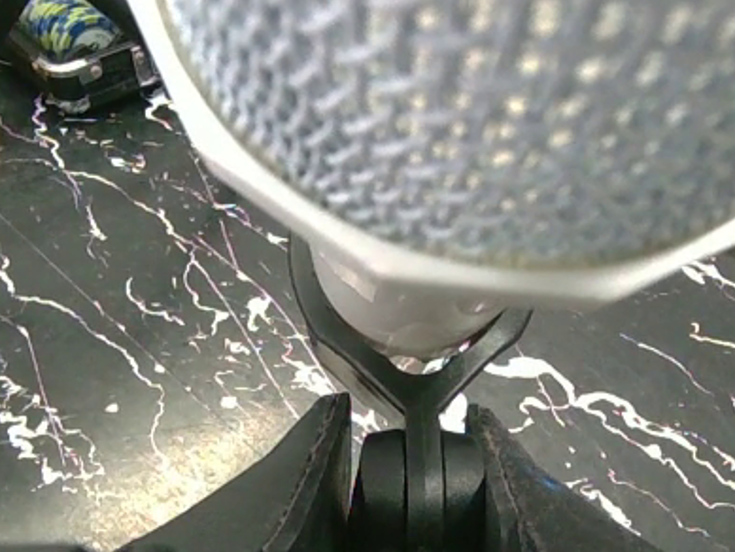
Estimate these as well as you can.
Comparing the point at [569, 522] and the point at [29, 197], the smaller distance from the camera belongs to the point at [569, 522].
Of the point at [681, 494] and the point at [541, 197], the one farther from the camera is the point at [681, 494].
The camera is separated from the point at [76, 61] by 0.424 m.
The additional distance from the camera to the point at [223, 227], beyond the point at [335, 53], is 0.347 m.
